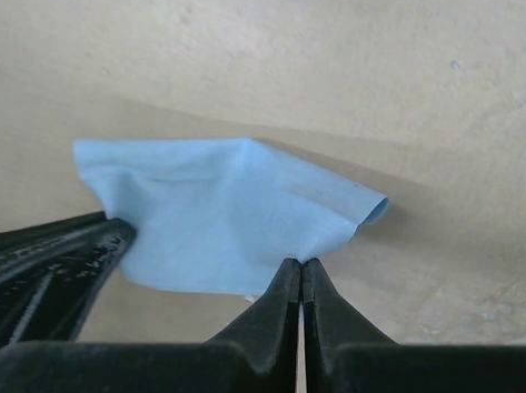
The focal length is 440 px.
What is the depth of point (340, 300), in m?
0.105
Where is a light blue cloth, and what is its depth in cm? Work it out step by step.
Position in the image: (220, 208)
Edge pixels: (108, 217), (379, 217)
Size in pixels = 379 − 108 = 271 px
Actual size ≈ 11.1 cm
Distance = focal length × actual size ÷ size in pixels = 440 × 11.1 ÷ 271 = 18.0 cm
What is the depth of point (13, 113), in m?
0.217
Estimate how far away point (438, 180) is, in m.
0.178
